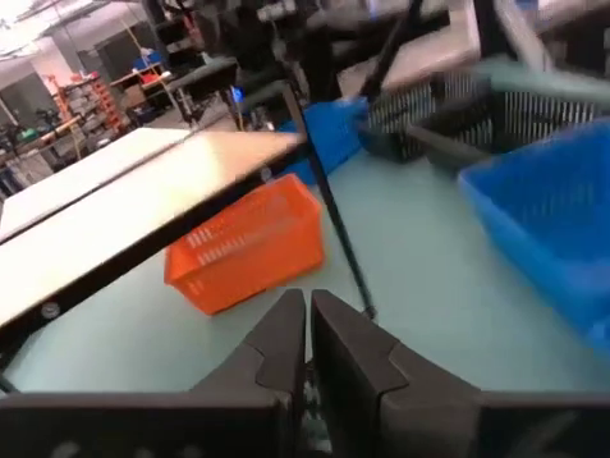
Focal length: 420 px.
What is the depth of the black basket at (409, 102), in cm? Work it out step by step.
Real span ≈ 13.9 cm
Opposite edges: (373, 153), (452, 73)
Span in the image = √((452 - 373)² + (153 - 73)²) = 112 px
Depth = focal length × real span / span in the image = 420 × 13.9 / 112 = 52.1 cm
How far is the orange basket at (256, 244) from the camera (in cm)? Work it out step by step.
Real span ≈ 14.7 cm
Opposite edges: (166, 283), (320, 212)
Span in the image = √((320 - 166)² + (283 - 212)²) = 170 px
Depth = focal length × real span / span in the image = 420 × 14.7 / 170 = 36.3 cm
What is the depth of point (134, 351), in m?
0.36
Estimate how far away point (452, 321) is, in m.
0.25
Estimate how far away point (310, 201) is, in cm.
38.3
